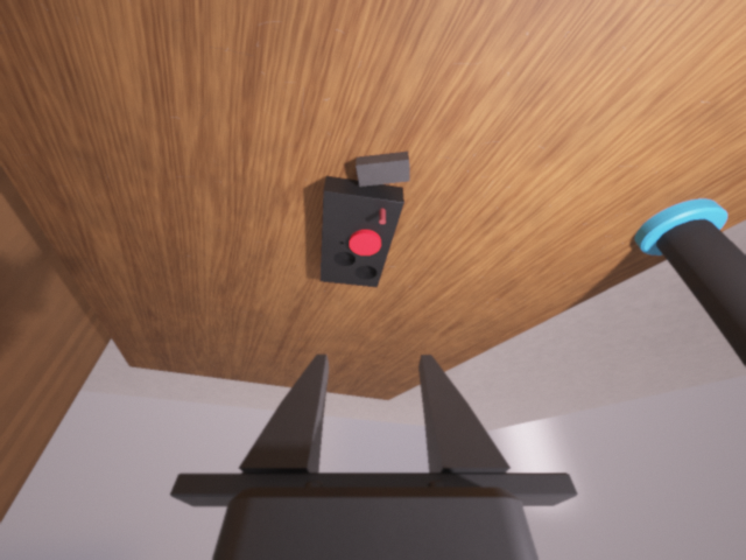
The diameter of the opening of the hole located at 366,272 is 1.4 inches.
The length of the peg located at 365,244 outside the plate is 0.3 inches.
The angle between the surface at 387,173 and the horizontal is 0°.
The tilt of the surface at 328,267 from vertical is 90°.
